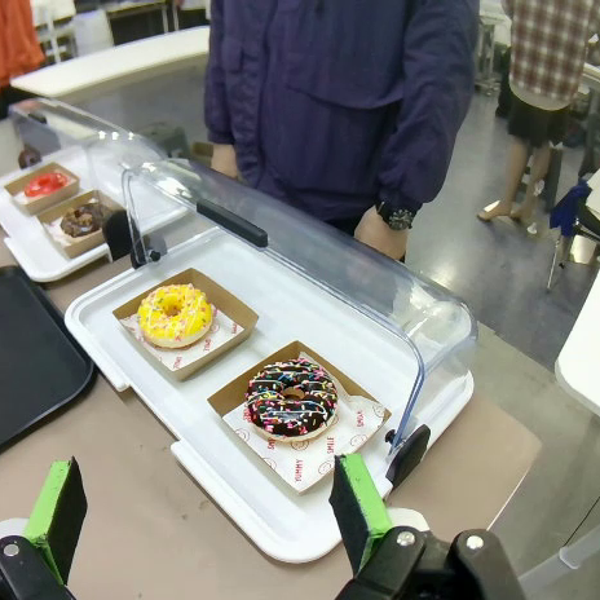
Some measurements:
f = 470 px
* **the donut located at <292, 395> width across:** 9.1 cm.
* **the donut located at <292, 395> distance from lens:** 45.9 cm.
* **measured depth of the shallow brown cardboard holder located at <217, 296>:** 60.5 cm.
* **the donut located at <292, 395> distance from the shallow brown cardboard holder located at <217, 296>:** 19.7 cm.
